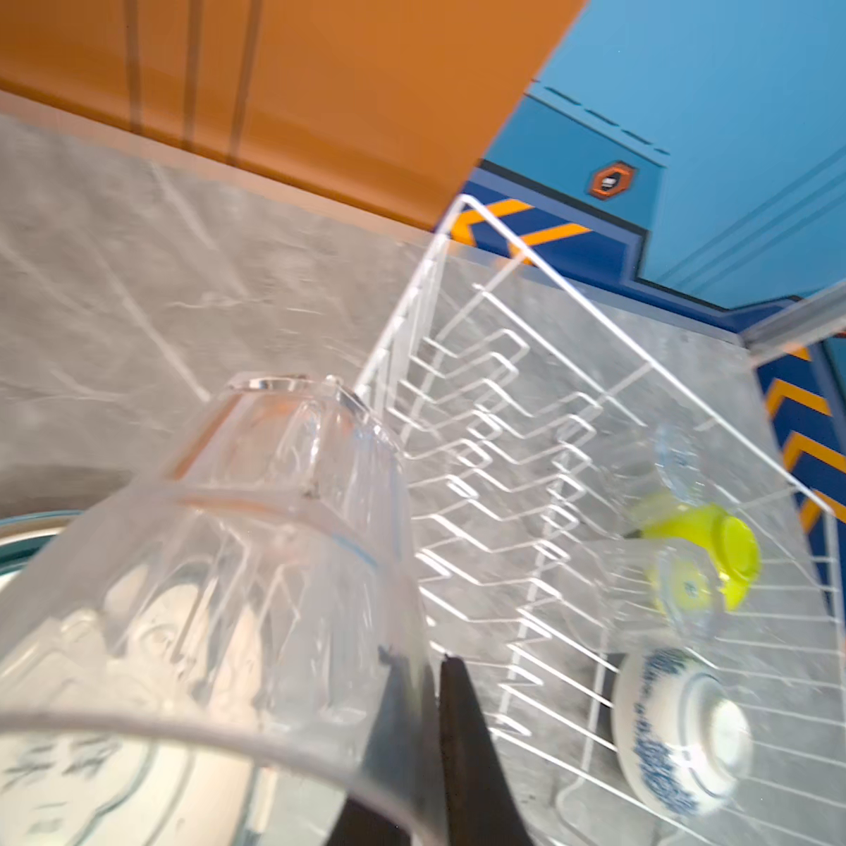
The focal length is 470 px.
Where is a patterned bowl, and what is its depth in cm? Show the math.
Pixel: (682, 730)
Opposite edges: (615, 745), (744, 716)
Apparent size = sqrt((744 - 615)**2 + (745 - 716)**2) = 132 px
True size ~ 9.8 cm
Depth = focal length * true size / apparent size = 470 * 9.8 / 132 = 34.9 cm
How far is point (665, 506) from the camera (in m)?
0.373
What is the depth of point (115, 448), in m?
0.295
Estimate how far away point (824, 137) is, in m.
0.444
